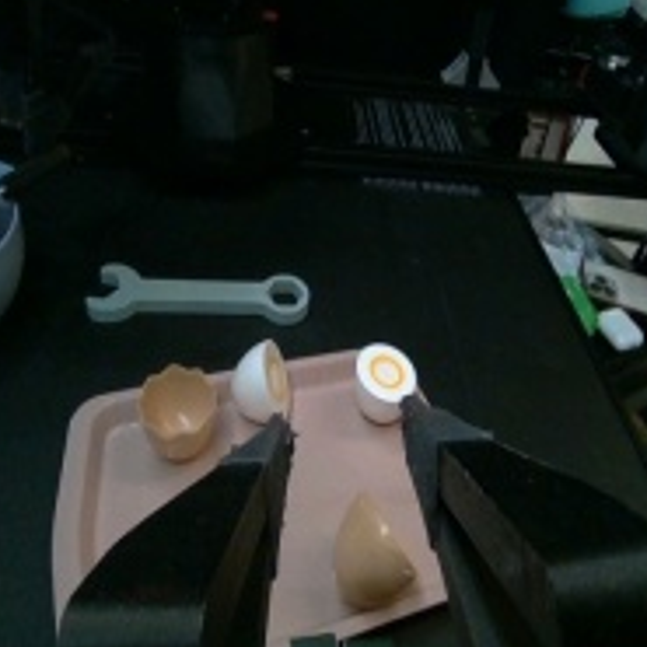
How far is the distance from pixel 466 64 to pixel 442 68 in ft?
0.113

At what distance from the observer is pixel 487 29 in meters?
0.758

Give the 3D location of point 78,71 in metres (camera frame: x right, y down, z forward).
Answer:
(-0.172, -0.133, 0.391)

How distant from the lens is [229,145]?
1.814 feet

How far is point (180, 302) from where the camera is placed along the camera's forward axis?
17.84 inches

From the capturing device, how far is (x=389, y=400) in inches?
14.64

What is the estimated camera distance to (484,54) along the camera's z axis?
0.772 m

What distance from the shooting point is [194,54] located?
52.7cm

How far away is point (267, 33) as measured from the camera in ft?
1.811

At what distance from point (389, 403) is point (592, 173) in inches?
15.76

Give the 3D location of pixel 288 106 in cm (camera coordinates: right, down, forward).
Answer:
(-4.2, -19.7, 67.3)

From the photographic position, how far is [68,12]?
0.364 metres

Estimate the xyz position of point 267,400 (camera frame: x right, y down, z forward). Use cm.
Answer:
(-3.6, 3.8, 35.7)

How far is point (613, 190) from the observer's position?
622mm
